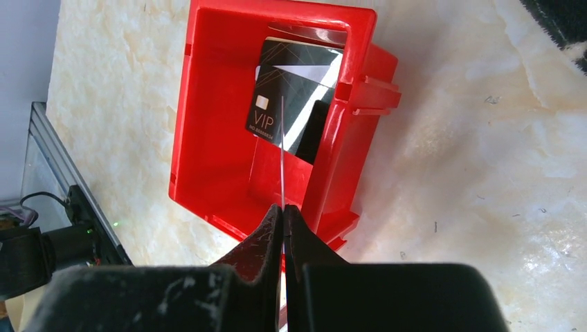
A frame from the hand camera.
Q: How far does the camera sit from point (x=453, y=286)?
(1) 3.2 cm
(2) 6.3 cm
A: 1
Q: What's the distance from my viewpoint to point (x=421, y=241)?
(1) 20.0 cm
(2) 10.3 cm
A: 1
Q: the depth at point (x=398, y=124)?
(1) 29.1 cm
(2) 19.8 cm
A: 2
Q: From where this photo was taken, how far away is point (x=93, y=148)?
(1) 45.9 cm
(2) 84.2 cm
A: 1
Q: What depth would a depth sensor at the camera report for point (x=140, y=208)?
(1) 94.0 cm
(2) 26.5 cm
(3) 61.6 cm
(4) 40.4 cm
A: 4
Q: Depth estimate for point (x=1, y=195), please.
(1) 67.1 cm
(2) 123.7 cm
A: 1
Q: What is the depth value of point (x=482, y=185)?
(1) 2.9 cm
(2) 5.3 cm
(3) 17.5 cm
(4) 9.6 cm
A: 3
